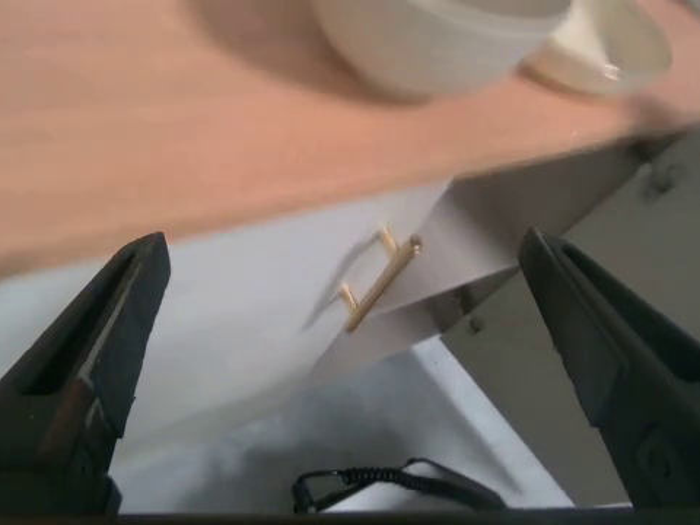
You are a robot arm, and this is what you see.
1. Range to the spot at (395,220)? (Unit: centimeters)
35.6 centimeters
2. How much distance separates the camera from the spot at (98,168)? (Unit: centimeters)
17.3 centimeters
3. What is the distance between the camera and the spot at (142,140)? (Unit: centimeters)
18.8 centimeters
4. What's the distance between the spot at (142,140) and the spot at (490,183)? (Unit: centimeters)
70.3 centimeters
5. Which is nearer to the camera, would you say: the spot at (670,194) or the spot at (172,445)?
the spot at (670,194)
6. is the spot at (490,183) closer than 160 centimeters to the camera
yes
